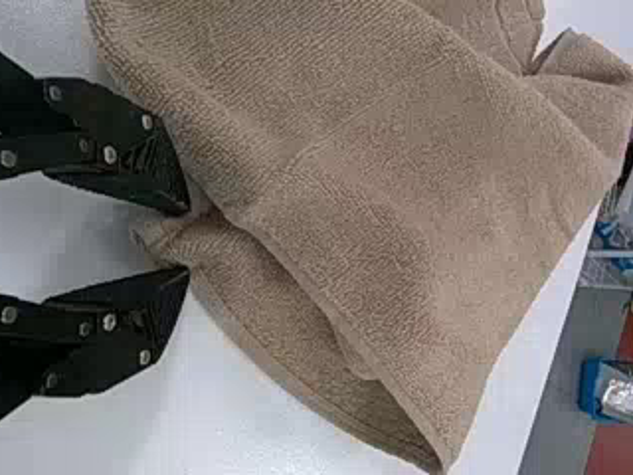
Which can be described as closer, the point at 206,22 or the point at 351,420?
the point at 206,22

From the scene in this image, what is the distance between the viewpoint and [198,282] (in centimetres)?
20.6

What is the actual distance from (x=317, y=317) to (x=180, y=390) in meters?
0.074

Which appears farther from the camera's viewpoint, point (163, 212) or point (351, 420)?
point (351, 420)

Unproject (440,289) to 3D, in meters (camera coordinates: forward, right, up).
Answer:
(0.203, 0.059, -0.025)

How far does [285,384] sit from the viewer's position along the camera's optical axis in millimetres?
223

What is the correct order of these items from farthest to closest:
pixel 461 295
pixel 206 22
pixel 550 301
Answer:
1. pixel 550 301
2. pixel 461 295
3. pixel 206 22

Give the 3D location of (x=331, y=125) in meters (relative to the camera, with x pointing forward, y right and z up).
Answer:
(0.206, 0.007, 0.054)

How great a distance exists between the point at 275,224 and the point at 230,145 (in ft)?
0.126

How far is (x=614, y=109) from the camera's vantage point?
0.250 m

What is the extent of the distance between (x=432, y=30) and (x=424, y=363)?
159 mm

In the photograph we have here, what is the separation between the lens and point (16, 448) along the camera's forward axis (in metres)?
0.174

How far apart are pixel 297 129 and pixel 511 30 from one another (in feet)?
0.568

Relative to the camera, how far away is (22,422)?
0.175 meters

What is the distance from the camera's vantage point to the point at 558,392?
62.67 inches

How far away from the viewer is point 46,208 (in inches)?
7.10

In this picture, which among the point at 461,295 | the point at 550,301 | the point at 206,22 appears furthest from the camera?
the point at 550,301

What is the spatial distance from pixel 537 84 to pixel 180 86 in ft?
0.668

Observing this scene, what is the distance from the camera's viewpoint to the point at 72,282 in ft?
0.603

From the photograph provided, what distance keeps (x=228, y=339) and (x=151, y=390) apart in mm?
41

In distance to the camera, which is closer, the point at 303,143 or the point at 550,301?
the point at 303,143

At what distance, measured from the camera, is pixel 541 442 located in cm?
153.5

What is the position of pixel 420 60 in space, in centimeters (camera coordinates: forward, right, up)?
(21.1, 5.2, 8.8)
